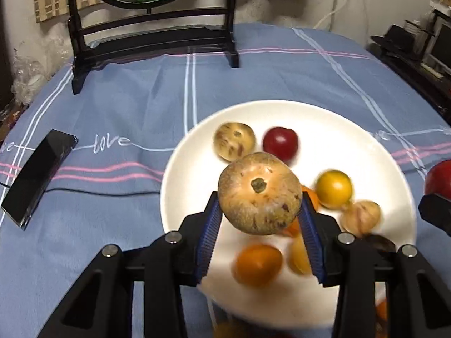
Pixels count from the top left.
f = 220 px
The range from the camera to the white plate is 13.8 centimetres.
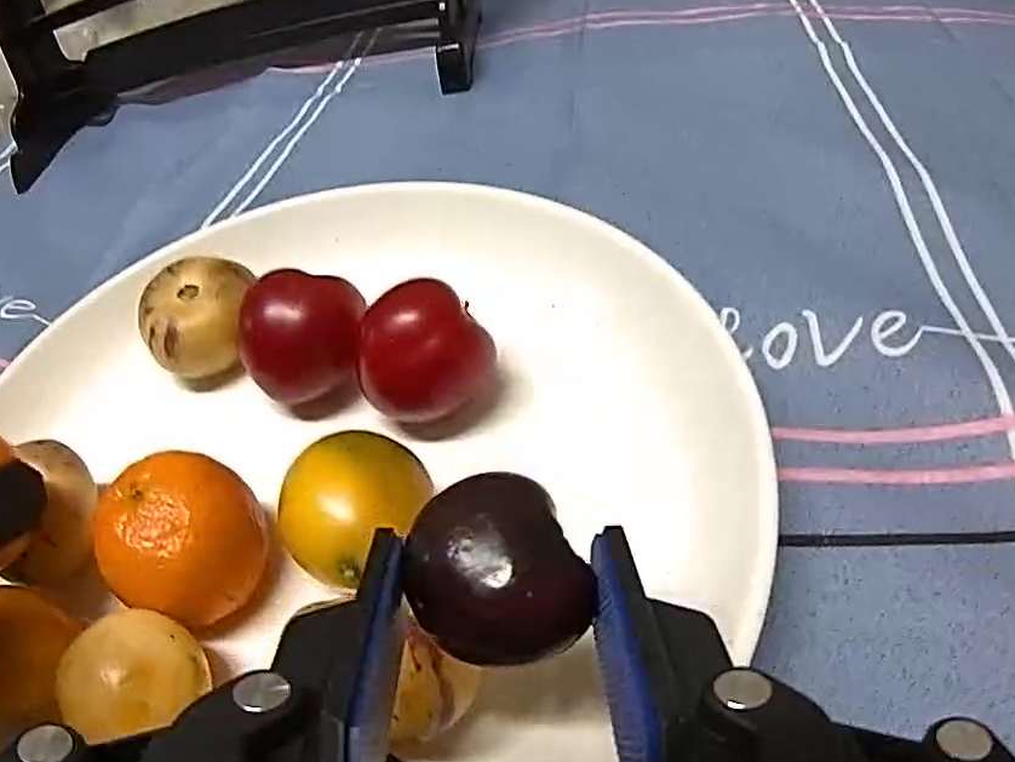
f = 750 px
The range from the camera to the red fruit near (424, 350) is 19.3 centimetres.
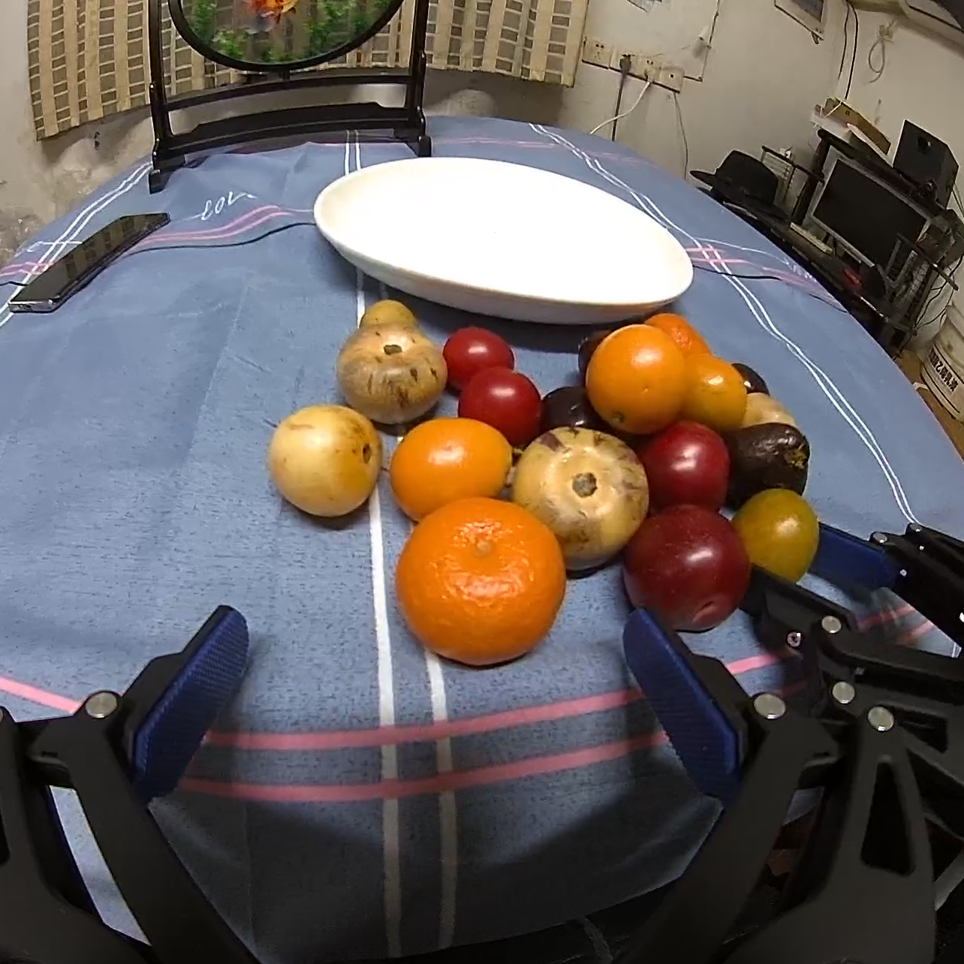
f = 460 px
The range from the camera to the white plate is 29.4 centimetres.
